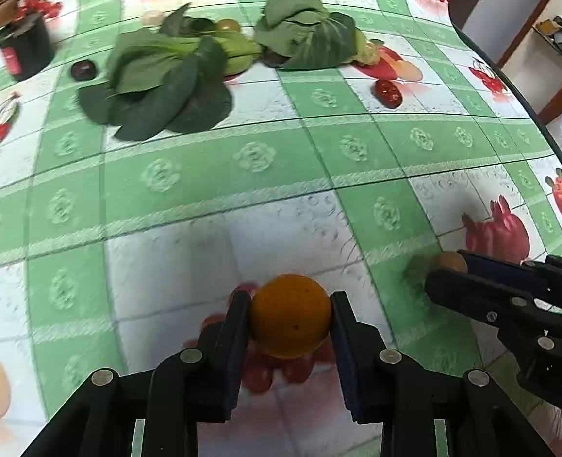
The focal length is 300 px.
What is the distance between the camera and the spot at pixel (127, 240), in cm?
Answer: 14.7 cm
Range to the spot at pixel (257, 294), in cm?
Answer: 11.2 cm
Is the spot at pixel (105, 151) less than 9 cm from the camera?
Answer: no
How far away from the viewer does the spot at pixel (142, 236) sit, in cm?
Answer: 14.9 cm
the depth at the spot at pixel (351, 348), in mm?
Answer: 84 mm
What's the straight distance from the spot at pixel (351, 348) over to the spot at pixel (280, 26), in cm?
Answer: 24.2 cm
